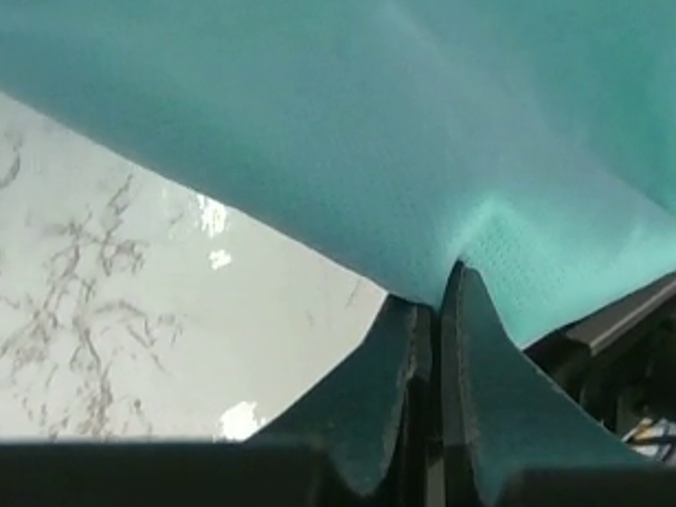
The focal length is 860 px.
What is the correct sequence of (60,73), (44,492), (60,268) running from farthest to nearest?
(60,268) → (60,73) → (44,492)

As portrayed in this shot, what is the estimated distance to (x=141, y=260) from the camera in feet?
0.926

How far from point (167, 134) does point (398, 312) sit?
0.273ft

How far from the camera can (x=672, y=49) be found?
0.237 m

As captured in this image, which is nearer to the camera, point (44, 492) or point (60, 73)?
point (44, 492)

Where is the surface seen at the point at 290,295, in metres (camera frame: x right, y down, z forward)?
(-0.017, 0.015, 0.332)

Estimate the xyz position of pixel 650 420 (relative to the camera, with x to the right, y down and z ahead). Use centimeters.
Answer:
(21.1, 11.3, 56.9)

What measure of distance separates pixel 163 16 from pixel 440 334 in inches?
4.98

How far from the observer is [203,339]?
30.8cm

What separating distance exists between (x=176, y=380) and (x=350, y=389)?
8.75 inches

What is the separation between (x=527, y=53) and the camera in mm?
239

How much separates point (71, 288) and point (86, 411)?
42 millimetres

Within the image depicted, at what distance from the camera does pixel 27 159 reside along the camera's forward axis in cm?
24.7

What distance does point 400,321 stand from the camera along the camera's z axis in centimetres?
11.2

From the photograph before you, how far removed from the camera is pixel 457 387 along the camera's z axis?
0.090 metres

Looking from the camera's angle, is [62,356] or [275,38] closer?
[275,38]

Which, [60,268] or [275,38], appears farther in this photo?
[60,268]

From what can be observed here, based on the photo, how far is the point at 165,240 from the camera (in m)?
0.286

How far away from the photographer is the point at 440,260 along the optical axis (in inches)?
5.57

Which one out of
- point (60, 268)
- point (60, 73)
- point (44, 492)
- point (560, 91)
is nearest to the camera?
point (44, 492)

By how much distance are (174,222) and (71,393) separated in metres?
0.060

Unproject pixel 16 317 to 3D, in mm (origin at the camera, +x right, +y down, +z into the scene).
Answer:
(-90, 17, 258)

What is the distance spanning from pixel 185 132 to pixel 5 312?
10.7cm
